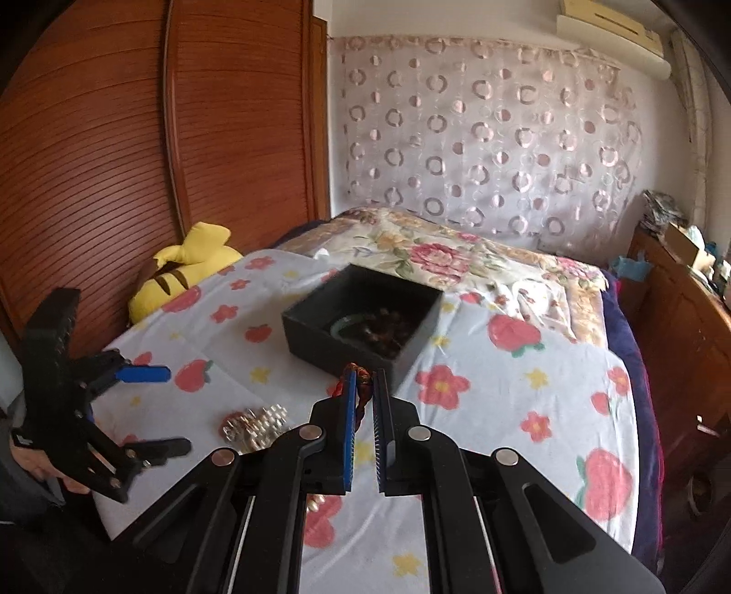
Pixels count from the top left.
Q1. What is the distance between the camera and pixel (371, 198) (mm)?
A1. It's roughly 2211 millimeters from the lens.

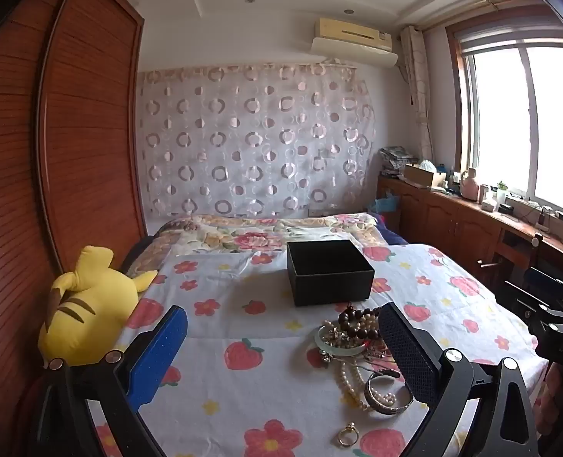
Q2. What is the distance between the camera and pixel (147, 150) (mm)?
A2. It's roughly 1926 millimeters from the lens.

